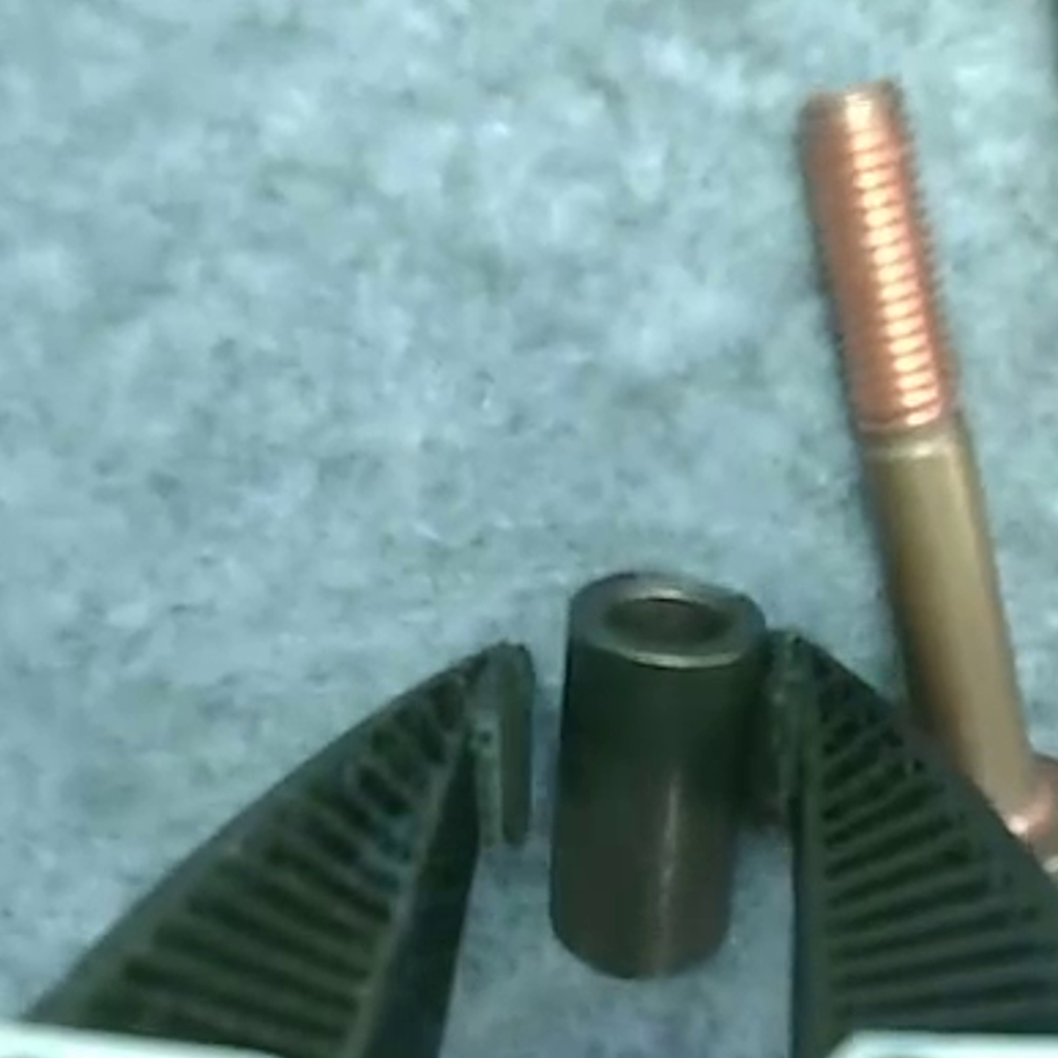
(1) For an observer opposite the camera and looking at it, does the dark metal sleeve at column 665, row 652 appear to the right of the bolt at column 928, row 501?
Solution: yes
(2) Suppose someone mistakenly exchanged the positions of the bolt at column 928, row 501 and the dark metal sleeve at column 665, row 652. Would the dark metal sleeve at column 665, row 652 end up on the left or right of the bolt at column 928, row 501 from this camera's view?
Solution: right
